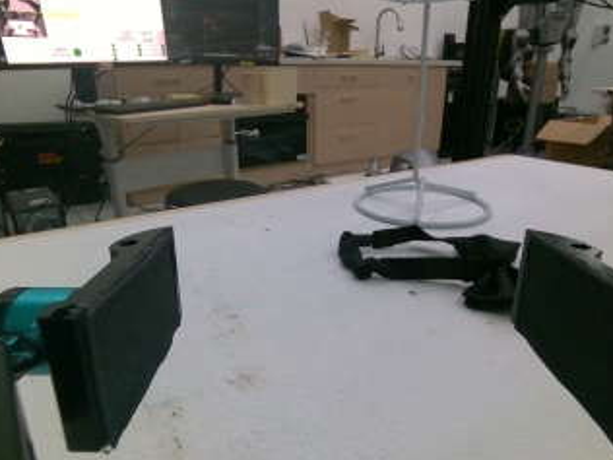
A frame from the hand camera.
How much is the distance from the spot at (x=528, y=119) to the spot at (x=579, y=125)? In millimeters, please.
1315 mm
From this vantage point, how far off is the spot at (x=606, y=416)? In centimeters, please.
6.9 cm
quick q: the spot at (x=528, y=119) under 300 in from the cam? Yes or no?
yes
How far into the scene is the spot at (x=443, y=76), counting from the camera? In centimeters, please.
323.0 cm
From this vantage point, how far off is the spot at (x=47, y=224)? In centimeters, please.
146.3 cm
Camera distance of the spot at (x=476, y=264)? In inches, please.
10.8 in
